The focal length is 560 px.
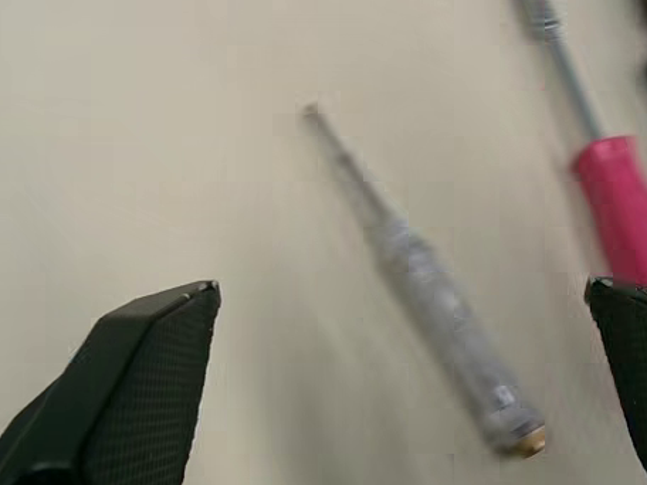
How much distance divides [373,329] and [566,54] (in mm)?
127

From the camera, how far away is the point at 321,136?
19.0cm

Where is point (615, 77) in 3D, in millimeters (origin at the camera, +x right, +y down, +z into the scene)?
(107, -61, 198)

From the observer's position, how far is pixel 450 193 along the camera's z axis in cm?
18.2

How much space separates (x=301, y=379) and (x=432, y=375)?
1.50 inches

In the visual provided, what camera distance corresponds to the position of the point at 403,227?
17.7 cm

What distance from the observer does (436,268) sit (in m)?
0.170

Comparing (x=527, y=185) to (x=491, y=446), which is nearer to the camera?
(x=491, y=446)

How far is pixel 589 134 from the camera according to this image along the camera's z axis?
0.190 metres

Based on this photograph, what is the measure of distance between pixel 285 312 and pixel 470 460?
68 mm

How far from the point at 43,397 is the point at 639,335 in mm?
83

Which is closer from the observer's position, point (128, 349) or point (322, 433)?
point (128, 349)

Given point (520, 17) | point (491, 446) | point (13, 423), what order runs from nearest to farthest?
point (13, 423) < point (491, 446) < point (520, 17)

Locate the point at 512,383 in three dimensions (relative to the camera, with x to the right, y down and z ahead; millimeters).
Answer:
(54, 40, 155)

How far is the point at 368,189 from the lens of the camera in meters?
0.182

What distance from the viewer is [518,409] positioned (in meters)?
0.152

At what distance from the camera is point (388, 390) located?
0.159m

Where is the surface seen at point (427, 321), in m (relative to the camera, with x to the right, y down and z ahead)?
(0.031, 0.024, 0.167)

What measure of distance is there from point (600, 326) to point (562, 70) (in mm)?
136

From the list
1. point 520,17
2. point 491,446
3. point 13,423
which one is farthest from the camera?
point 520,17

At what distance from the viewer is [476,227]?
6.99 inches

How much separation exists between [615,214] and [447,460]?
0.307ft
